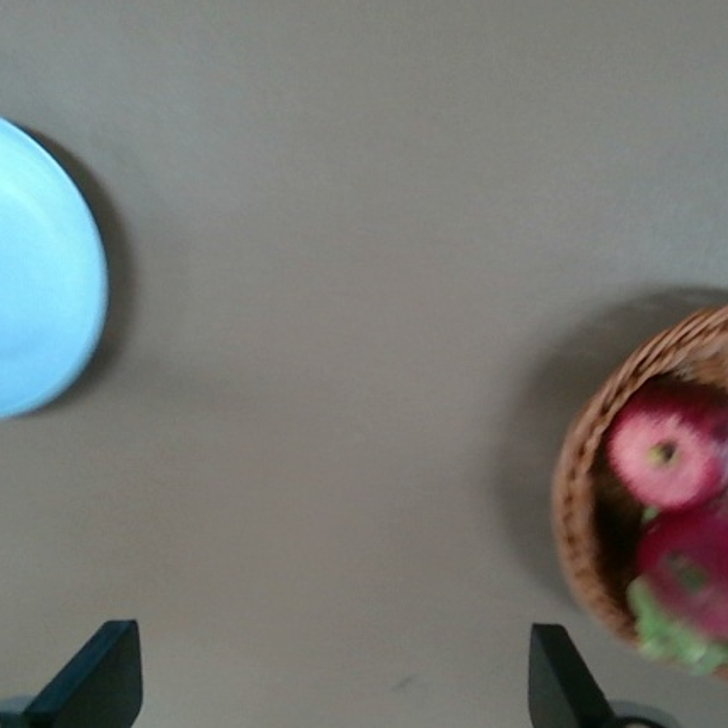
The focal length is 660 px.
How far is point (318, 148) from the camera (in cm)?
41.4
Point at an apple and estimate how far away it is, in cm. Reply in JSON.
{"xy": [674, 448], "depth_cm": 36.0}
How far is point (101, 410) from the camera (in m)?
0.461
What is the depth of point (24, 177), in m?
0.417
